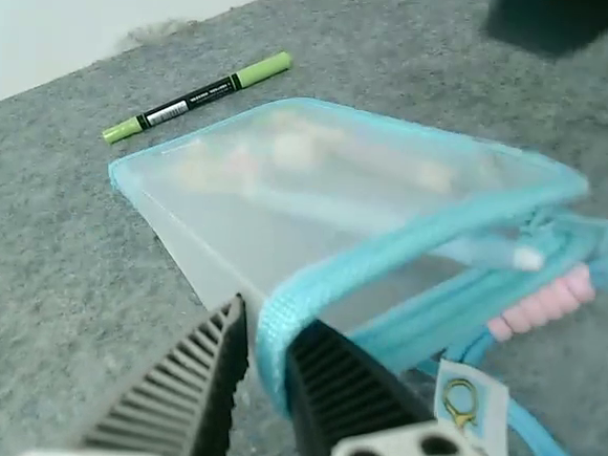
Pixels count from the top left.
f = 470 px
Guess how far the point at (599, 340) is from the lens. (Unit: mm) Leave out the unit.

182

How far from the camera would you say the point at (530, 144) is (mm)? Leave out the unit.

255

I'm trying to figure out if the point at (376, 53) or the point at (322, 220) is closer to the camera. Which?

point at (322, 220)

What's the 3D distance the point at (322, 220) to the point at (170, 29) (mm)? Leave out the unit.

283

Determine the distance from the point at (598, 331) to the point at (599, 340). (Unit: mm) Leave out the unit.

4

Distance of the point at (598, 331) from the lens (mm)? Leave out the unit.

184

